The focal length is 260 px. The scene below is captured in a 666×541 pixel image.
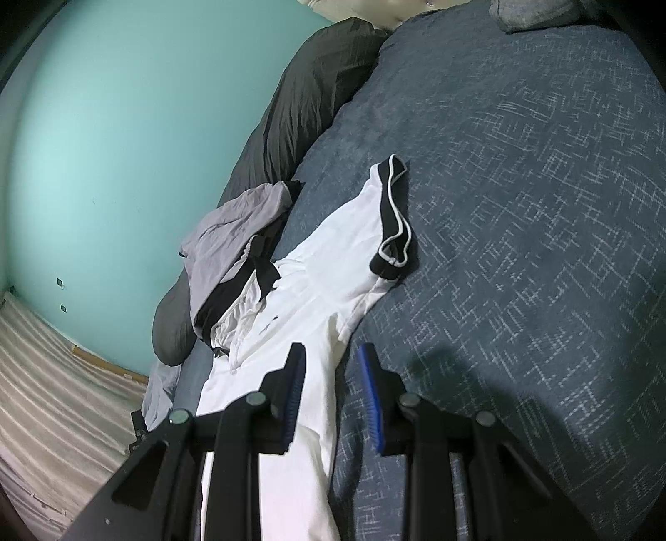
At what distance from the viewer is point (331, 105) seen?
0.672m

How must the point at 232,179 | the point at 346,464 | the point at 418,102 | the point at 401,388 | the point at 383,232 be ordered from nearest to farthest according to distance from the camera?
1. the point at 401,388
2. the point at 346,464
3. the point at 383,232
4. the point at 418,102
5. the point at 232,179

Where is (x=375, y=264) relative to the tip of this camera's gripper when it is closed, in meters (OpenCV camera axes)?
(0.032, -0.051, 0.059)

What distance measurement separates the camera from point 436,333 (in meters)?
0.145

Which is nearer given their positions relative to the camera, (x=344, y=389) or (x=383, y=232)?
(x=344, y=389)

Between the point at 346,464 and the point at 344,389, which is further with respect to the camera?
the point at 344,389

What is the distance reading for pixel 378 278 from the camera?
0.193 meters

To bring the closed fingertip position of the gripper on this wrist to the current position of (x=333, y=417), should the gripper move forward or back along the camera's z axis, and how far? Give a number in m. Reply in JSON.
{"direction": "forward", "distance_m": 0.046}

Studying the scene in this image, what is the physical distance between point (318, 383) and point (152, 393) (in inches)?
65.20

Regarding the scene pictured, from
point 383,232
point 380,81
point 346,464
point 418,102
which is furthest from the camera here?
point 380,81

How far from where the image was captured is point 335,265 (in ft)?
0.878

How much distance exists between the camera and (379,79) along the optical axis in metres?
0.513

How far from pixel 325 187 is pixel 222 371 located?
1.334 feet

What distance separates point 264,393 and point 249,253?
1.683 ft

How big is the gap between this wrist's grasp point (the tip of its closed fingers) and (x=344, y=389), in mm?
73

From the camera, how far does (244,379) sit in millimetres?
348

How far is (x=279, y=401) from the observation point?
8.1cm

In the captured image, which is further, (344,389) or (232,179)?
(232,179)

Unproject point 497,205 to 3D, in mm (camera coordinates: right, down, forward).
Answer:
(108, -51, 133)

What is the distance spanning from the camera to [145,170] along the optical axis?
2.910 ft

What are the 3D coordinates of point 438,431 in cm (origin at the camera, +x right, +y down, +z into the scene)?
(3.2, 4.3, 6.1)

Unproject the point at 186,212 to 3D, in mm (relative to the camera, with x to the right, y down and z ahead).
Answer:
(-692, -341, 1050)

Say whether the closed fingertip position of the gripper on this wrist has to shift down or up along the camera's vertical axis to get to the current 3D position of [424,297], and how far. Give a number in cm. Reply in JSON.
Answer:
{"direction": "up", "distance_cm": 2.7}

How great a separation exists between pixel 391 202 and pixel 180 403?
112.7 cm

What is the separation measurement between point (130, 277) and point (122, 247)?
195 mm

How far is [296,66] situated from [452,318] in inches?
36.68

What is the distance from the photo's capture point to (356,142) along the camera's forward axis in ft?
1.416
